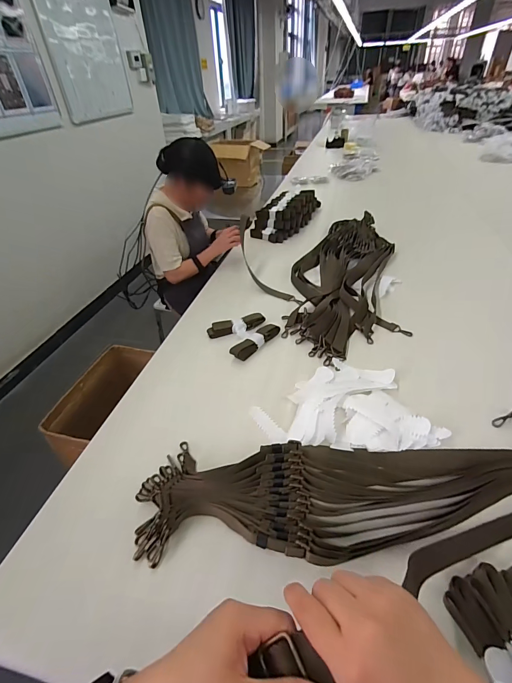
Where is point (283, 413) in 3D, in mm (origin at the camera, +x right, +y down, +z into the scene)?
(68, 181, 821)

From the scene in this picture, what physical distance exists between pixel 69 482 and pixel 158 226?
97.1cm

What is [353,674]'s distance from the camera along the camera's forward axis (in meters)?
0.199

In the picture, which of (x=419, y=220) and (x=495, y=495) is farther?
(x=419, y=220)

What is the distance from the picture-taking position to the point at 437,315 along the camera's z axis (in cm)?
111.2

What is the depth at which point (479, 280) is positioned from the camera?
1289 mm

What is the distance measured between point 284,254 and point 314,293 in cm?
35.9

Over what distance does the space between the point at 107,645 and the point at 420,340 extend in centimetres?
102.5

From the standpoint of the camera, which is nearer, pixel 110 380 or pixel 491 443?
pixel 491 443

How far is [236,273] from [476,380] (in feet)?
2.990

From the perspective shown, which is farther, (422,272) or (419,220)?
(419,220)

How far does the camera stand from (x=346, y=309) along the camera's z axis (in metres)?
1.128

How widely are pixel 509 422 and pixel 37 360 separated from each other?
246.9cm

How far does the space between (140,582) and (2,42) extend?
276.3 cm

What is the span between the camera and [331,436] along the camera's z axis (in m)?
0.753

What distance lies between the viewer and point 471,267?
53.82 inches

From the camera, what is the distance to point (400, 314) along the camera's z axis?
1.145m

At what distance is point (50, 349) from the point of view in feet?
7.319

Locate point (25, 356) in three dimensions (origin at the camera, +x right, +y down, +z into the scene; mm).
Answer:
(-1465, 96, 2079)

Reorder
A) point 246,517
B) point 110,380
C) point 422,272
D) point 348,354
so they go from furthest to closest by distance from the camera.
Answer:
point 422,272
point 110,380
point 348,354
point 246,517

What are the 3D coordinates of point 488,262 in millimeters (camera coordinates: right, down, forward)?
(990, -338, 1397)

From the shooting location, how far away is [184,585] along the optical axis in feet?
1.846

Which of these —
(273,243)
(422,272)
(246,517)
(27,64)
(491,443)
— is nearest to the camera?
(246,517)
